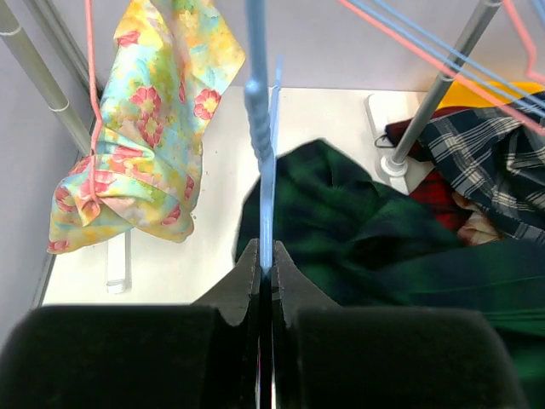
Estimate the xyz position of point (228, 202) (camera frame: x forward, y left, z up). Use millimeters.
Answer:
(642, 87, 10)

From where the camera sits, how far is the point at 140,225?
1.168 ft

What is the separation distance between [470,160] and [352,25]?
0.337m

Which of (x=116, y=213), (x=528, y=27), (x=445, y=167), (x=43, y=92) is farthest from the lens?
(x=528, y=27)

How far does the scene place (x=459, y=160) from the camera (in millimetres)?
519

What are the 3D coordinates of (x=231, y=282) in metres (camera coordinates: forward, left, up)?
(0.097, 0.012, -0.022)

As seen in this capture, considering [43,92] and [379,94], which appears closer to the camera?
[43,92]

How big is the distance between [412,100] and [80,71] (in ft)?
2.405

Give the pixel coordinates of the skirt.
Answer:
(358, 231)

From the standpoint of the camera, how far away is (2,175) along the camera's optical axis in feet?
1.656

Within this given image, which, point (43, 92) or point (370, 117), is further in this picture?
point (370, 117)

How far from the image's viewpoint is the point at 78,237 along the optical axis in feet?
1.258

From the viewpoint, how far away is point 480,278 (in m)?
0.331

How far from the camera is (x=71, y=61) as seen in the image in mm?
659

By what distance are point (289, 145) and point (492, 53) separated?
0.465m

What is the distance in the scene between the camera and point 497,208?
518 millimetres

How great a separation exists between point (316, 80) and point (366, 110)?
0.133m

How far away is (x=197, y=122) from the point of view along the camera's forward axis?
18.32 inches
